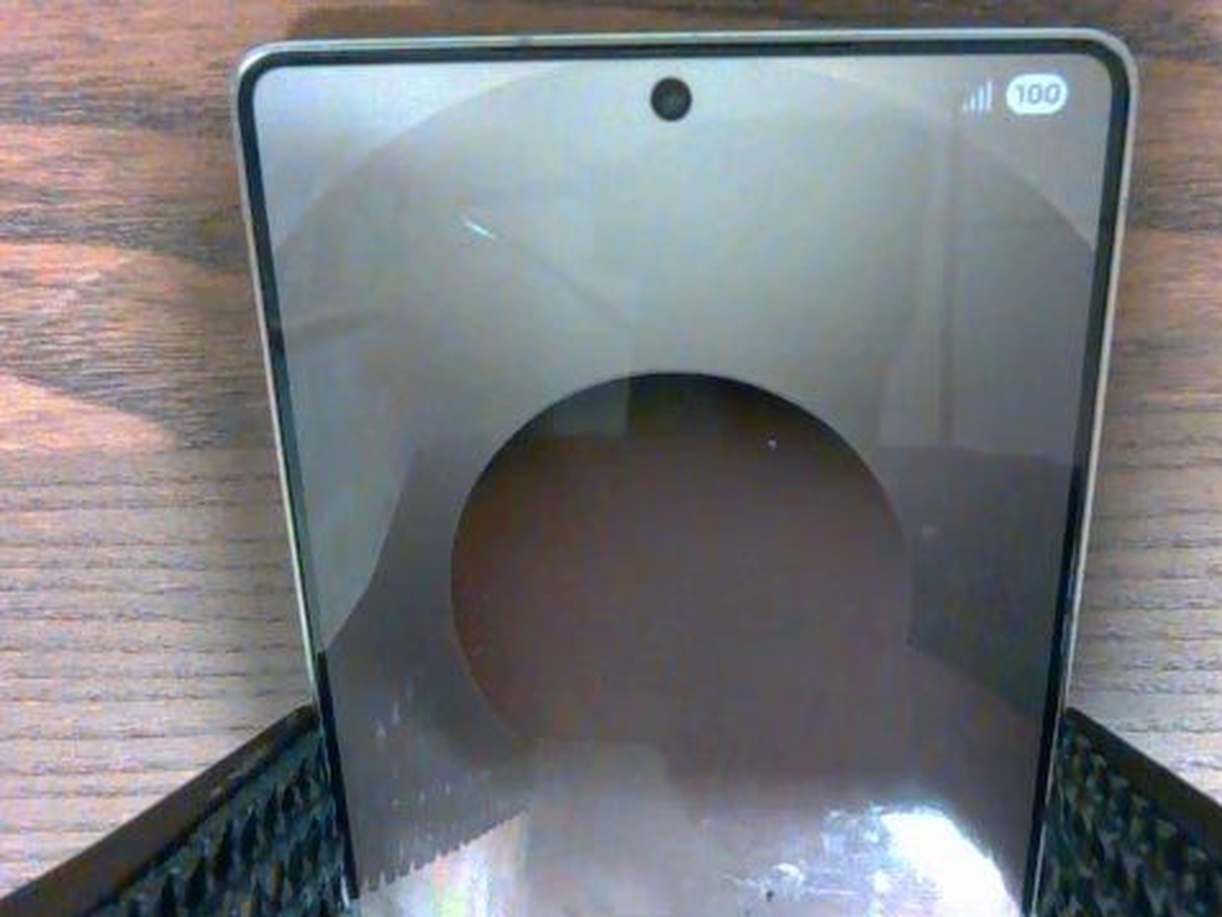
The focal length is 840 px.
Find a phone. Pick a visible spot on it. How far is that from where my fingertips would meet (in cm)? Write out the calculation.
Where the fingertips would meet: at (695, 757), depth ~ 9.5 cm
Phone: at (682, 277), depth ~ 7.5 cm
Ahead = object depth - fingertip depth = 7.5 - 9.5 = -2.0 cm
Right of the fingertips ~ -0.1 cm
Down from the fingertips ~ -5.0 cm
Total distance = sqrt(ahead**2 + right**2 + down**2) = sqrt((-2.0)**2 + (-0.1)**2 + (-5.0)**2) = 5.4 cm
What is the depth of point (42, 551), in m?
0.09
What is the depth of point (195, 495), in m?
0.09
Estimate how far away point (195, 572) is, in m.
0.09
